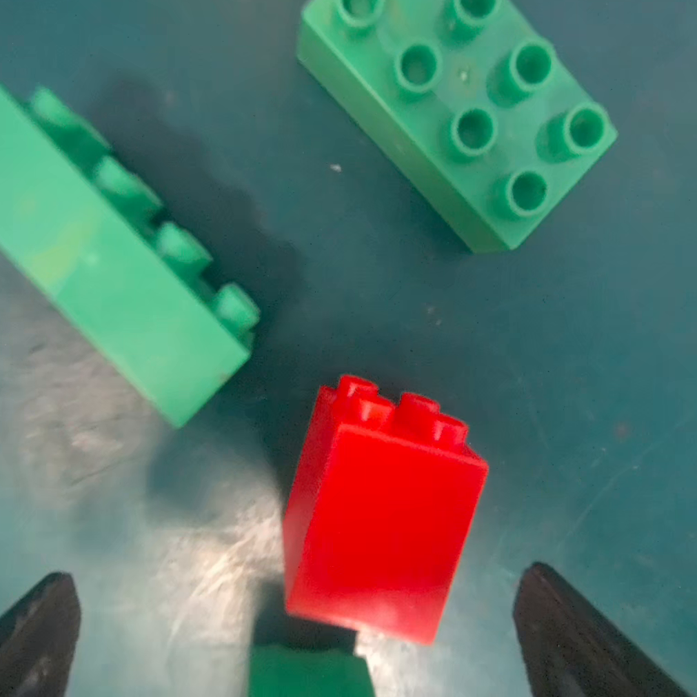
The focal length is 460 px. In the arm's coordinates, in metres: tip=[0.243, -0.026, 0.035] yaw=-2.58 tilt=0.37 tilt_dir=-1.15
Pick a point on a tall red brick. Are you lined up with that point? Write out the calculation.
Tall red brick: pixel (383, 508)
Going straight down, the gripper lands at: (289, 576)
Gap right in the picture ≈ 0.019 m
Gap up in the picture ≈ 0.013 m
Picture right, in the arm's axes = (cos(yaw), sin(yaw)) = (cos(-2.58), sin(-2.58)) = (-0.846, -0.533)
Picture up, in the arm's axes = (-sin(yaw), cos(yaw)) = (0.533, -0.846)
Move = gap right × picture right + gap up × picture up = 0.019 × (-0.846, -0.533) + 0.013 × (0.533, -0.846) = (-0.009, -0.021) m
Target = tip + move = (0.243, -0.026) + (-0.009, -0.021) = (0.234, -0.047) m
Length of the move = √((-0.009)² + (-0.021)²) = 0.023 m
Lined up (within 0.02 m)? 0.023 ≥ 0.02, so no
